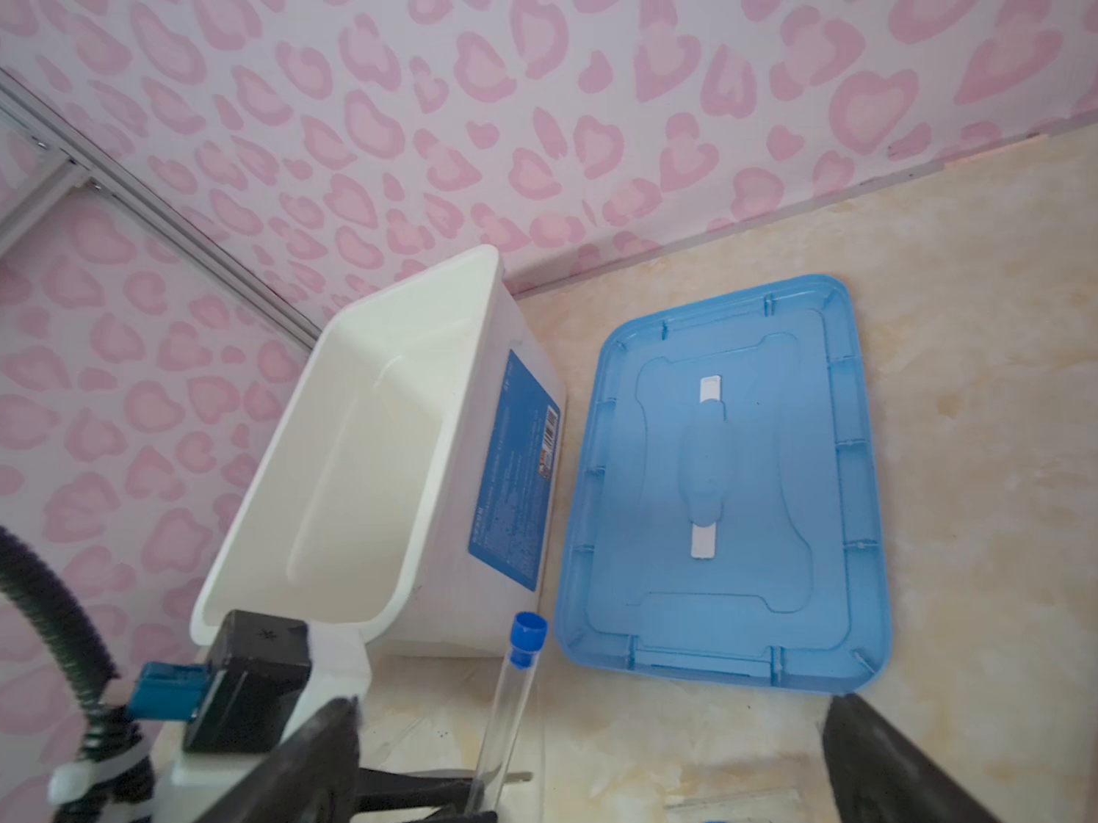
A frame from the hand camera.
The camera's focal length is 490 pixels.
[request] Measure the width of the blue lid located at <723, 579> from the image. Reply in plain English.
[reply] The blue lid located at <723, 579> measures 25.2 cm across.
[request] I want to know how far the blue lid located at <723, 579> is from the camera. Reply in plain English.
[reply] From where the picture was taken, the blue lid located at <723, 579> is about 37.1 cm away.
